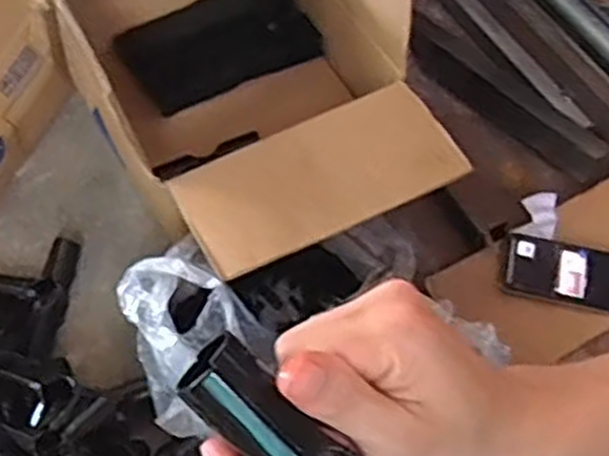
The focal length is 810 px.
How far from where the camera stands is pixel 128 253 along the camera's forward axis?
2.961 feet

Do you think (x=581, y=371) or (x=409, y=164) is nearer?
(x=581, y=371)

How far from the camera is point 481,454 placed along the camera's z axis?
12.89 inches

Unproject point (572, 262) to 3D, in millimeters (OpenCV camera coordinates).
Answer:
(282, 36, 862)

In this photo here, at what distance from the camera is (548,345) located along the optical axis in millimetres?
830

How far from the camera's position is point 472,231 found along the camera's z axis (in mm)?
878

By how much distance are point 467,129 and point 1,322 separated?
57.5cm

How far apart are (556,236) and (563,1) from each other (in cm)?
31.5

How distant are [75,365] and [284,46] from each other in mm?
466

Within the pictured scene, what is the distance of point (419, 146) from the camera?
0.79m

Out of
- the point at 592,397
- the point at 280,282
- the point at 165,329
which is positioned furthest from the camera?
the point at 280,282

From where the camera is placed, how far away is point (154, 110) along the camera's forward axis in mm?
998

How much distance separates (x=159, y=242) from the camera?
2.972 feet

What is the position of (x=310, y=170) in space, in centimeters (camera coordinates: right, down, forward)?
(0.6, -5.6, 78.9)

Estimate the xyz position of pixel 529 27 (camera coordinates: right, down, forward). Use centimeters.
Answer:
(28.1, -25.1, 102.3)

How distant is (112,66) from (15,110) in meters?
0.15

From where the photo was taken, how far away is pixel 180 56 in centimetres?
105.7

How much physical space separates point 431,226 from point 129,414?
1.260 feet

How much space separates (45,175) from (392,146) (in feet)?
1.42

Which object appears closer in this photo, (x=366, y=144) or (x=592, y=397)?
(x=592, y=397)

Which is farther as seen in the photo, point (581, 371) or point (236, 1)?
point (236, 1)

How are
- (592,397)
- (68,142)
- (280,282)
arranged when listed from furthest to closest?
(68,142), (280,282), (592,397)

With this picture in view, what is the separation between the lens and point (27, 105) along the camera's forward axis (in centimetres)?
93.4
